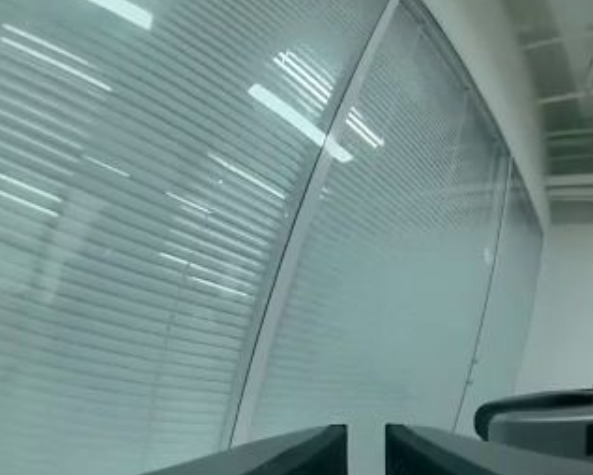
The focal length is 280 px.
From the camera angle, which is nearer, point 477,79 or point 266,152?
point 266,152

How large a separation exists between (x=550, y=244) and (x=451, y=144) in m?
1.821

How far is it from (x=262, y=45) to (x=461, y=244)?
3.090 ft

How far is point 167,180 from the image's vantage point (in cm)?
47.1

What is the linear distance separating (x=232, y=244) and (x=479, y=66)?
1478 mm

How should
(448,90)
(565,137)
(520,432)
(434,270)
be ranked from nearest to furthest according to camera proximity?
(520,432) → (434,270) → (448,90) → (565,137)

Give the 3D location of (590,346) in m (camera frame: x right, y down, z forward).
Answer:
(2.085, 0.712, 1.240)

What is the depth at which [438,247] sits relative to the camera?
2.977ft

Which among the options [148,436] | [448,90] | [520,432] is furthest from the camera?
[448,90]

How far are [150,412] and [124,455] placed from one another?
0.097 meters

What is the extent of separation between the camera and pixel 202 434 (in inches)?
18.31

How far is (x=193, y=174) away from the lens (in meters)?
0.494

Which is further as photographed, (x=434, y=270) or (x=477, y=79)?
(x=477, y=79)

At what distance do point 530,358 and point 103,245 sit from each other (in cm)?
241.8

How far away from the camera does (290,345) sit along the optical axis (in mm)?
584

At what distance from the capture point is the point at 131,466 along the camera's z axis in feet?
1.267

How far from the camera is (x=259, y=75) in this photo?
1.838 ft

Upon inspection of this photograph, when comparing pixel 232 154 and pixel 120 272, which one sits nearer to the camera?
pixel 120 272

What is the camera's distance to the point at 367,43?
2.410 feet

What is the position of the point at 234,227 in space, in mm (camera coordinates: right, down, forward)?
(-114, -20, 533)

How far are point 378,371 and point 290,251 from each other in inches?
17.74

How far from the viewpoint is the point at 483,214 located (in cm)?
112.8

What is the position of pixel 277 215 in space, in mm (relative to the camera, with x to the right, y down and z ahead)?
(-38, -44, 581)
